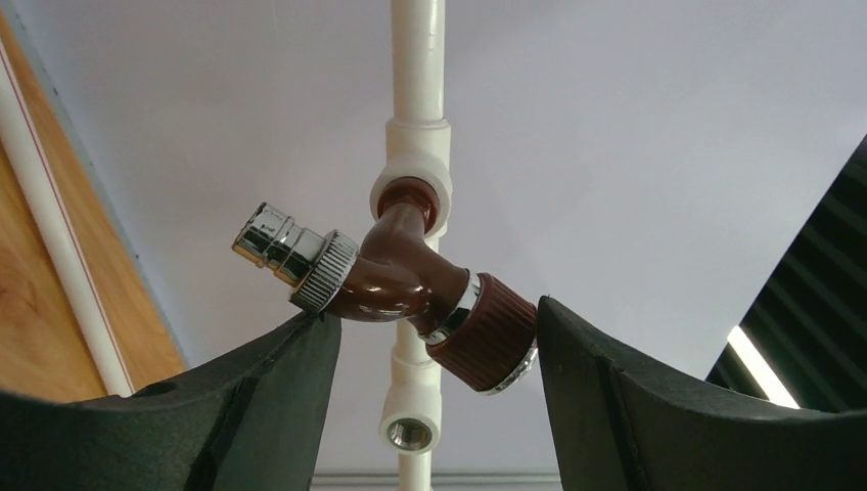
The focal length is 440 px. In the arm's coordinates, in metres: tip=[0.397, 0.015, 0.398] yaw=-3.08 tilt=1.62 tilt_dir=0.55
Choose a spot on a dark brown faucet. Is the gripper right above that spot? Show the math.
Dark brown faucet: pixel (410, 280)
Where the gripper would land: (437, 301)
Gap right in the picture ~ 0.010 m (measured in the arm's xy plane; from this camera angle, the point appears left of the landing spot)
Gap up in the picture ~ -0.014 m (measured in the arm's xy plane; from this camera angle, the point appears above the landing spot)
Picture right, in the arm's axes = (cos(yaw), sin(yaw)) = (cos(-3.08), sin(-3.08)) = (-0.998, -0.062)
Picture up, in the arm's axes = (-sin(yaw), cos(yaw)) = (0.062, -0.998)
Move = gap right * picture right + gap up * picture up = 0.010 * (-0.998, -0.062) + (-0.014) * (0.062, -0.998) = (-0.011, 0.013) m
New position = tip + move = (0.397, 0.015) + (-0.011, 0.013) = (0.386, 0.028) m
Distance to move = sqrt((-0.011)**2 + 0.013**2) = 0.017 m
Lined up (within 0.02 m)? 0.017 < 0.02, so yes
